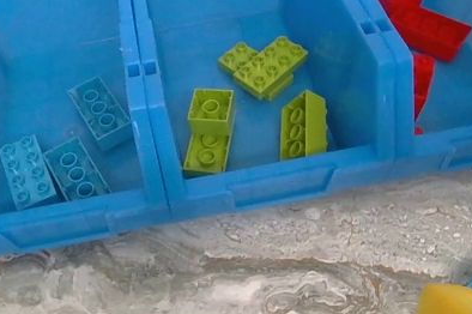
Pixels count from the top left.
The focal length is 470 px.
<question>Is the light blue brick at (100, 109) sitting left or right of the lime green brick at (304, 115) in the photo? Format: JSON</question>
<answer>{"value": "left"}</answer>
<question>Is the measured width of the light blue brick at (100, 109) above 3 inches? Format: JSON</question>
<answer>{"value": false}</answer>
